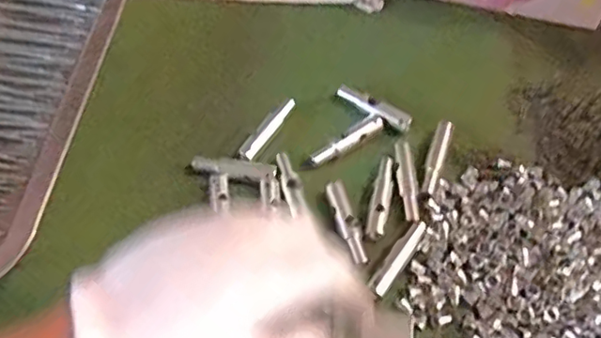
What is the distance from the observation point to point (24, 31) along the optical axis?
0.398 metres

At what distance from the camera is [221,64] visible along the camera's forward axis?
0.392 m

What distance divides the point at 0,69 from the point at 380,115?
0.258 meters

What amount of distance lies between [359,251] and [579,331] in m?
0.118

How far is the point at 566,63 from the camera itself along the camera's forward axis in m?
0.392

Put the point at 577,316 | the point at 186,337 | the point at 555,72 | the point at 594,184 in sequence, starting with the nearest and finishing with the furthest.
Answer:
the point at 186,337 < the point at 577,316 < the point at 594,184 < the point at 555,72

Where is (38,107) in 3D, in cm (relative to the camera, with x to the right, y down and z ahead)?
(-17.3, -4.0, 37.3)

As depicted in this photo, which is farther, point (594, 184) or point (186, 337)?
point (594, 184)

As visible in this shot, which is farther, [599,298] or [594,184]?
[594,184]

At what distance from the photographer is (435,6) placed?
0.419 m

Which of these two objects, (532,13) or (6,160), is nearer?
(6,160)

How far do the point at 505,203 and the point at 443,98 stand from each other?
8.2 centimetres

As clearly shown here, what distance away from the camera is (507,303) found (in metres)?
0.310

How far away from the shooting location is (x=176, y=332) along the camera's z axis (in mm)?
206

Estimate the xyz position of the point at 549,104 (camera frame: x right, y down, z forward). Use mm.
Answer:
(158, -41, 374)

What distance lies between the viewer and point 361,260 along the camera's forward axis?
0.320m

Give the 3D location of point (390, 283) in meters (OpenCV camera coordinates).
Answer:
(0.048, 0.061, 0.313)

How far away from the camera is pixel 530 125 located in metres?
0.368

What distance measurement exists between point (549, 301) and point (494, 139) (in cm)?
10.5

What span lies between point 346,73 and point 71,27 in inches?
7.62

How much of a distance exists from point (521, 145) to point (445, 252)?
0.090 m

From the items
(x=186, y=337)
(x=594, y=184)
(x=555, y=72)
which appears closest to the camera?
(x=186, y=337)

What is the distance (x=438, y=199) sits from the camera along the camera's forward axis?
0.341m
